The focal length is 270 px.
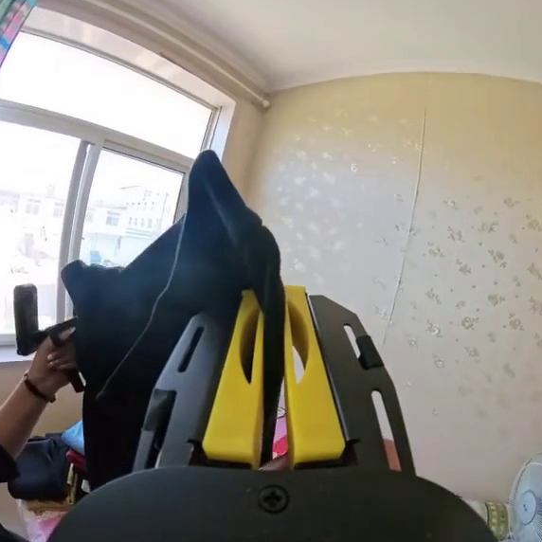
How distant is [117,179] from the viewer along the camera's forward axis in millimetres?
1468

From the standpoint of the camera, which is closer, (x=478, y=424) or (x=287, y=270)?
(x=478, y=424)

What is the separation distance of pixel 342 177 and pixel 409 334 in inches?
34.13

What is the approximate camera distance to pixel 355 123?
1329 millimetres

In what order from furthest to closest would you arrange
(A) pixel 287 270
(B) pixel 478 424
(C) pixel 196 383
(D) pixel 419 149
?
(A) pixel 287 270, (D) pixel 419 149, (B) pixel 478 424, (C) pixel 196 383

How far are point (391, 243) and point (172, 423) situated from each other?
127.8 cm

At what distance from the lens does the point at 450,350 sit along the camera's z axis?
0.960 meters

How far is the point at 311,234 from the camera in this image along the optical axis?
4.765ft

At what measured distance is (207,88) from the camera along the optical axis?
1.652 m

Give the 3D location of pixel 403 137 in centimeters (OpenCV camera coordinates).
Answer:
(66.2, -68.4, 116.4)

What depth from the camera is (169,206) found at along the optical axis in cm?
179.3

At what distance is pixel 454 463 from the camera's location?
833 mm

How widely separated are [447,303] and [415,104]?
1.020m

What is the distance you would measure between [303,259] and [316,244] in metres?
0.108

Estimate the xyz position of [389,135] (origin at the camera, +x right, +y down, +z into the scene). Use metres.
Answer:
(0.610, -0.714, 1.208)

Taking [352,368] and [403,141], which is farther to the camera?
[403,141]

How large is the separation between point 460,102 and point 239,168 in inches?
57.31

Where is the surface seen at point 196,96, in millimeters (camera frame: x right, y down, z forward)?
(-560, -1331, 1743)

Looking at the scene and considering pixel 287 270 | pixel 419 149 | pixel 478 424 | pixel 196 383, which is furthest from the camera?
pixel 287 270

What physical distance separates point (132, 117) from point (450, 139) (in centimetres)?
185.1

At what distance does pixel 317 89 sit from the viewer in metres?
1.504

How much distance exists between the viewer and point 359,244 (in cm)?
127.8
